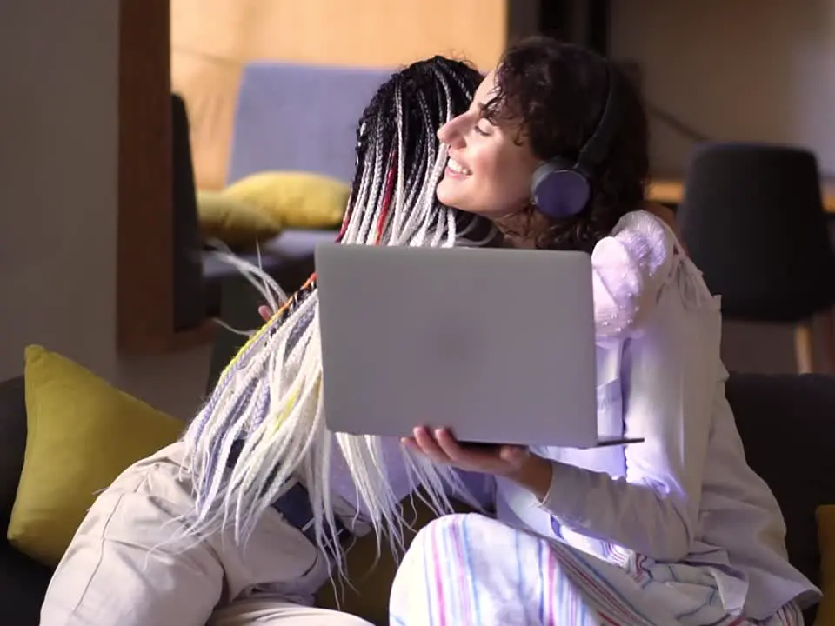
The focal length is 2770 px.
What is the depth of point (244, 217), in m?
6.28
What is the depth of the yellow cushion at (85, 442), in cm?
411.0
